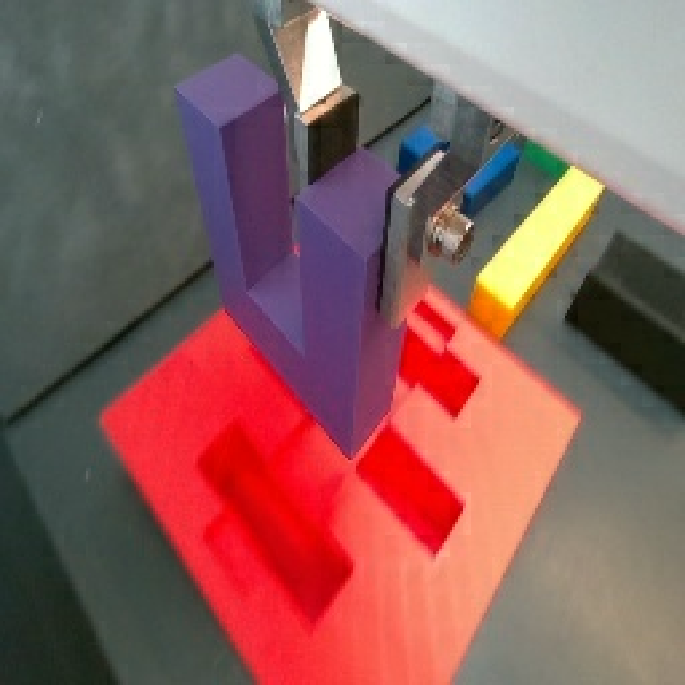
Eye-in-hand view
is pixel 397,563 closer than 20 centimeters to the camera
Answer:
No.
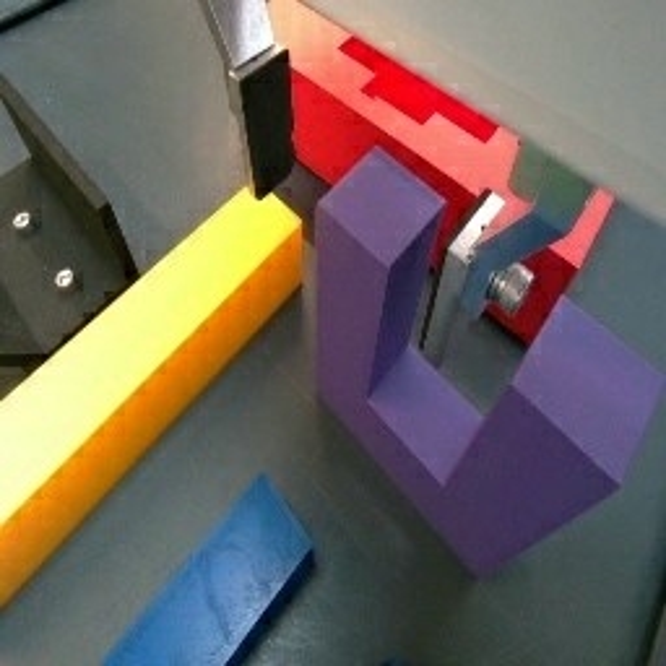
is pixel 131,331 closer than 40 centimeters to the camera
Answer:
Yes.
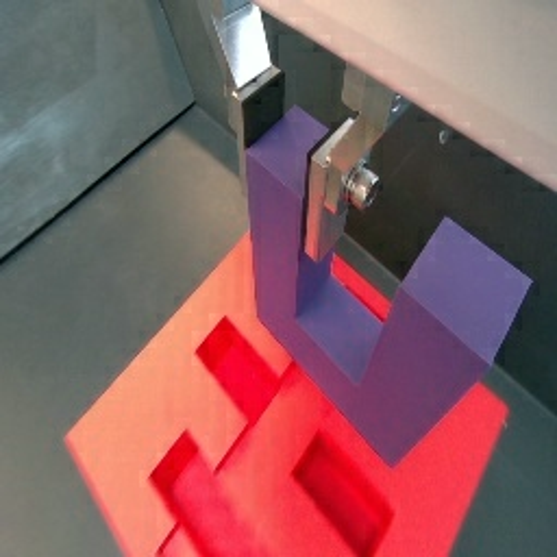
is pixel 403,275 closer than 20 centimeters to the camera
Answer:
No.
